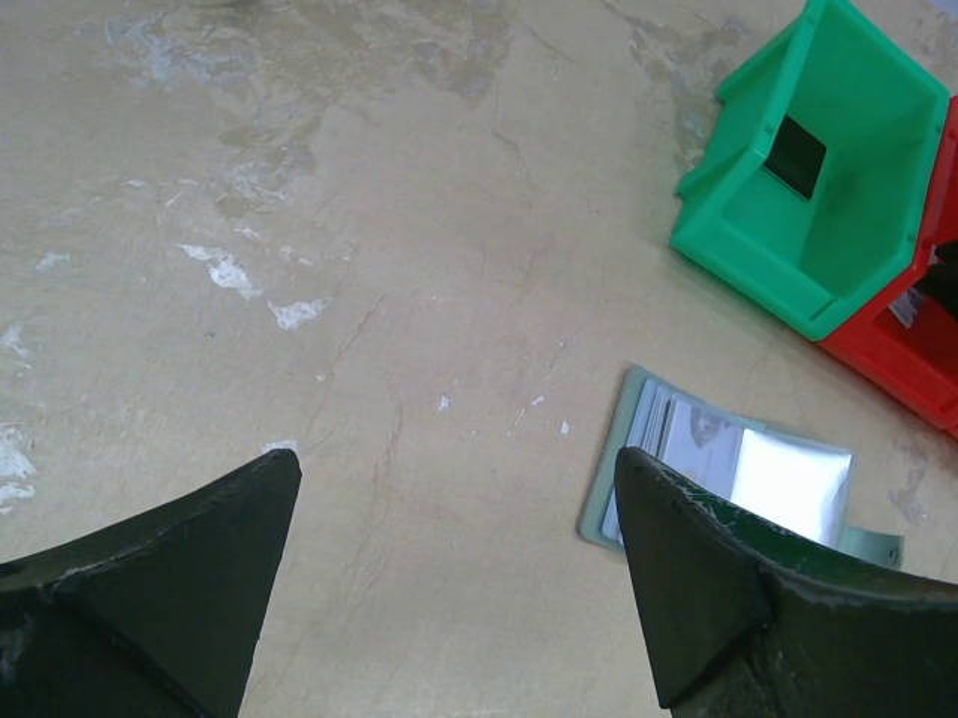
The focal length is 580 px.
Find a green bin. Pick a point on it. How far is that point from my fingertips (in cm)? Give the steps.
Where the fingertips would meet: pixel (454, 462), depth ≈ 14.8 cm
Green bin: pixel (803, 195), depth ≈ 41.8 cm
Forward = object depth - fingertip depth = 41.8 - 14.8 = 27.0 cm
Right of the fingertips ≈ 23.8 cm
Down from the fingertips ≈ -14.7 cm
Straight-line distance = √(forward² + right² + down²) = √(27.0² + 23.8² + (-14.7)²) = 38.9 cm
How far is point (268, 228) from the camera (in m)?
0.293
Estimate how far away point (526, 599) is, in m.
0.304
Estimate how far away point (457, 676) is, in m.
0.286
